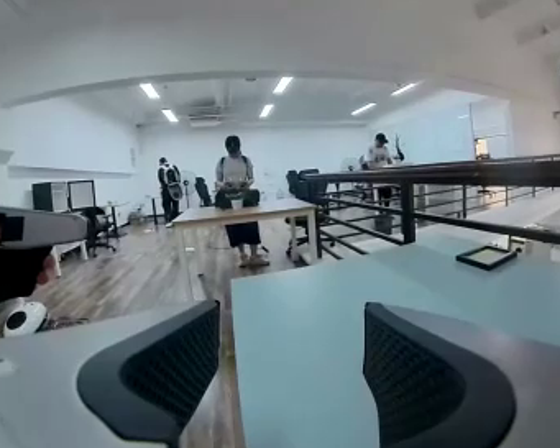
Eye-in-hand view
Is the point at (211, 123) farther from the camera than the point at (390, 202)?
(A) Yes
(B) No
(A) Yes
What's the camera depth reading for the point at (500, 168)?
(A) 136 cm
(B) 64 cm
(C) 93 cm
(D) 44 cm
(B) 64 cm
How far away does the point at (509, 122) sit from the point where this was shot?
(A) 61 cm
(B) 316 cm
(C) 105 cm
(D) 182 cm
(B) 316 cm
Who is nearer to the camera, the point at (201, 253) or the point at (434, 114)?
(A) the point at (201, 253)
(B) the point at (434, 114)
(A) the point at (201, 253)
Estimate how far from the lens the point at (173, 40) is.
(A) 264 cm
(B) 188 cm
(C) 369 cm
(B) 188 cm
